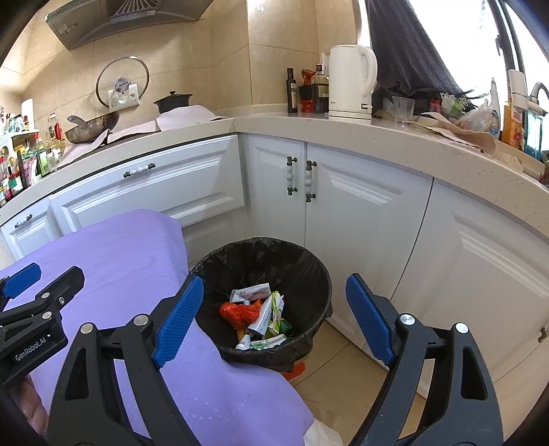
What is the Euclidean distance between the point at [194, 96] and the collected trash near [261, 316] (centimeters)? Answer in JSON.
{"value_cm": 127.7}
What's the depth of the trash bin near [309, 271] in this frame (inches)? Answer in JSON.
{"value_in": 15.8}
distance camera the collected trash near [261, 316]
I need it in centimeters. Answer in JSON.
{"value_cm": 38.4}
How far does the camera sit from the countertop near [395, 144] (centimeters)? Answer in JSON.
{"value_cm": 30.6}
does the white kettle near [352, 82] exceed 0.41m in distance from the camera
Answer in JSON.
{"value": true}
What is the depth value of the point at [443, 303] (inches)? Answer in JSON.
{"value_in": 12.5}
